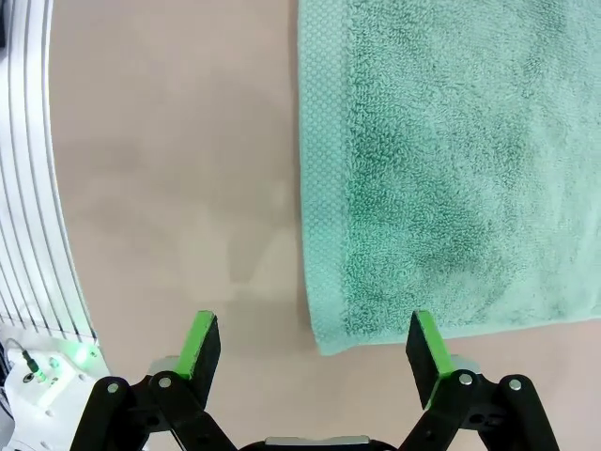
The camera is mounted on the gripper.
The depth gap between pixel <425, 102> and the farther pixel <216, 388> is 65mm.
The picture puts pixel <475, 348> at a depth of 178mm.
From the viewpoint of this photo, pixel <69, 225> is 154mm away.
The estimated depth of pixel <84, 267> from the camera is 163mm.
